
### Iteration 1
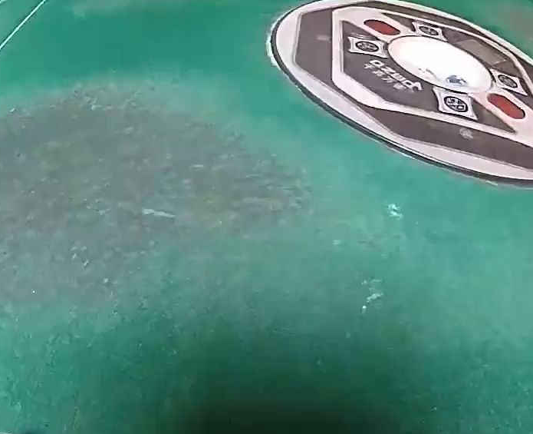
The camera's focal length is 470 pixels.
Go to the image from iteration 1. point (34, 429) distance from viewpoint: 104 mm
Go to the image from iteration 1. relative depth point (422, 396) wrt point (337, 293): -21 mm

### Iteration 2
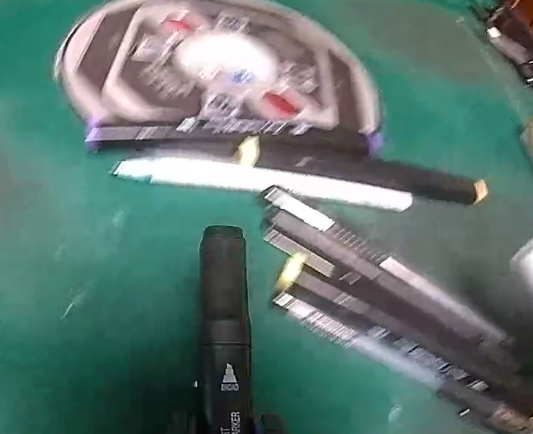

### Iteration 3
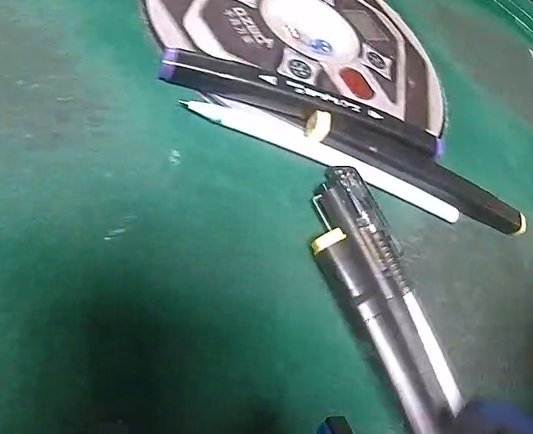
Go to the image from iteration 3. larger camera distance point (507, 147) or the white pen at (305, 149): point (507, 147)
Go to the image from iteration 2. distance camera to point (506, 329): 220 mm

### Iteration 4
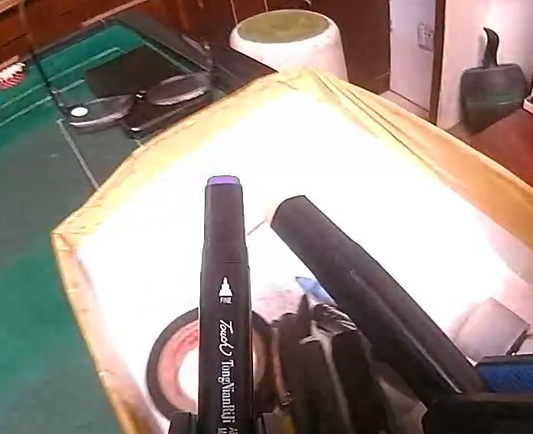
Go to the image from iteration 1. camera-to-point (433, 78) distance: 239 mm
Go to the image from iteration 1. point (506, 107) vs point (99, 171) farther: point (506, 107)
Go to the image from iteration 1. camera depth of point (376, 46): 256 mm
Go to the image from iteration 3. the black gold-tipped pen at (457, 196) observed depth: 233 mm
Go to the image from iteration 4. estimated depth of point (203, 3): 1304 mm
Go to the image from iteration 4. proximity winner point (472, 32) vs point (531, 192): point (531, 192)
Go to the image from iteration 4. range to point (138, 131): 360 mm
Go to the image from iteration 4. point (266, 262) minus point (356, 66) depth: -1344 mm
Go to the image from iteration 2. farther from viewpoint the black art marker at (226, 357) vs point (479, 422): point (479, 422)
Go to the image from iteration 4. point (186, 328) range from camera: 209 mm
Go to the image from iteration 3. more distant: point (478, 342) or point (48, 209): point (478, 342)
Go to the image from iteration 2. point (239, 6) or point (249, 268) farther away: point (239, 6)
